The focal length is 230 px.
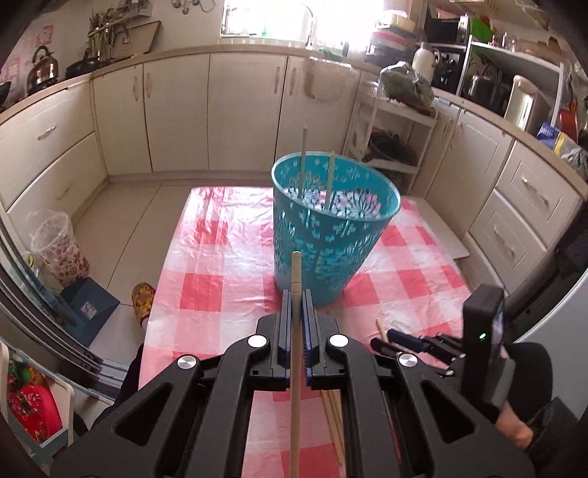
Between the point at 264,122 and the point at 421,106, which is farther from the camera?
the point at 264,122

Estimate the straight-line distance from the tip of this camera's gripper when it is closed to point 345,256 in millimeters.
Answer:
95

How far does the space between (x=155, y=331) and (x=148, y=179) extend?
128.7 cm

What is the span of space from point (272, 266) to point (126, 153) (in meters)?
1.295

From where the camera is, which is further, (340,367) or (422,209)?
(422,209)

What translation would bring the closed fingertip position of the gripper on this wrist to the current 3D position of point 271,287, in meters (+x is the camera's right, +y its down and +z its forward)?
(-0.028, 0.030, 0.169)

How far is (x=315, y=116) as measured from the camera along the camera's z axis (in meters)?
1.030

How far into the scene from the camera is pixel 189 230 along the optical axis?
13.47 inches

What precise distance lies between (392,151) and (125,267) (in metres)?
1.357

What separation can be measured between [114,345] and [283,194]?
30.62 inches

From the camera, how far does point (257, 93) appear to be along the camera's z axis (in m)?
0.920

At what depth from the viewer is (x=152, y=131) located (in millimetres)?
958

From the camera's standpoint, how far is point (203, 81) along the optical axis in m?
0.836

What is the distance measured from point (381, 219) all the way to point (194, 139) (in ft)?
3.850

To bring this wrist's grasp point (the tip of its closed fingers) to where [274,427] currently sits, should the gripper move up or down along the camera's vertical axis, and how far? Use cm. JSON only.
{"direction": "down", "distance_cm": 15.3}

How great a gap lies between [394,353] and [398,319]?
87mm

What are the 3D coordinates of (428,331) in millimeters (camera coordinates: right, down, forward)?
(200, 135, 268)

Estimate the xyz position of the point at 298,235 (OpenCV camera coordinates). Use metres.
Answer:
(0.006, -0.003, 0.204)

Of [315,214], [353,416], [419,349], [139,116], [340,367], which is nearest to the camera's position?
[353,416]

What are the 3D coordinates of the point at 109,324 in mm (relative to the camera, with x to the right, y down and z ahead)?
(-643, 302, 560)

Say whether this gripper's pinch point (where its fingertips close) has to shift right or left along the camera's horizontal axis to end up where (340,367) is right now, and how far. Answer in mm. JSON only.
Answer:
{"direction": "right", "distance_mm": 17}

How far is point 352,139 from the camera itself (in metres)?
1.079

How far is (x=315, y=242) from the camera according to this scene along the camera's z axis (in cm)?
19.8

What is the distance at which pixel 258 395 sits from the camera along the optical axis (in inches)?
7.58

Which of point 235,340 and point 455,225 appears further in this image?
point 455,225

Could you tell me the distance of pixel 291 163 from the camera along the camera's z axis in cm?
24.6

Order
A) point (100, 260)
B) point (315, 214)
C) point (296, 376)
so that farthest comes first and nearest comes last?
point (100, 260) > point (315, 214) > point (296, 376)
